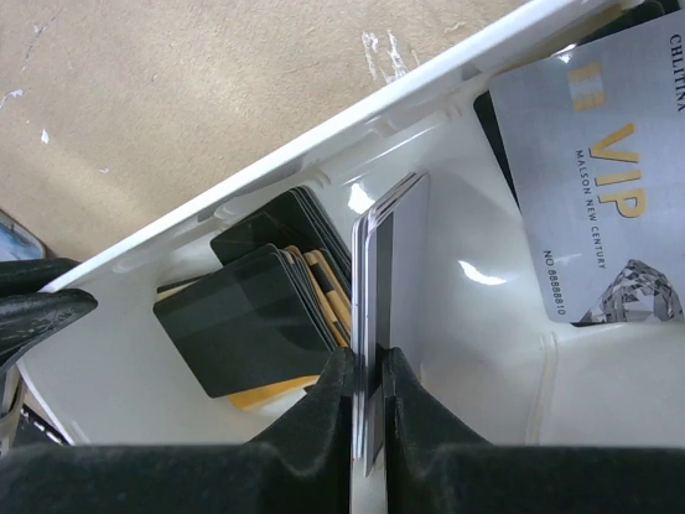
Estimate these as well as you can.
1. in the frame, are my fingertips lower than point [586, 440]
no
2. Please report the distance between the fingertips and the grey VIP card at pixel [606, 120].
~10.1cm
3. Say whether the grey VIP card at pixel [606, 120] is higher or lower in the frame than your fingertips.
higher
